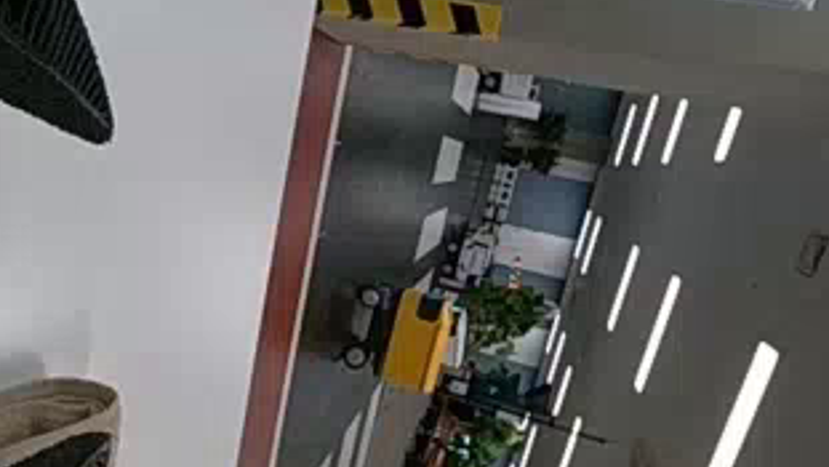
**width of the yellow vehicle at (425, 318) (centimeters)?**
About 46.1 centimeters.

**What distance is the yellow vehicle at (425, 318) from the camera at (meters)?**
About 4.340 meters.

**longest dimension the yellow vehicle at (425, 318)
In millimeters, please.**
It's about 714 millimeters long.

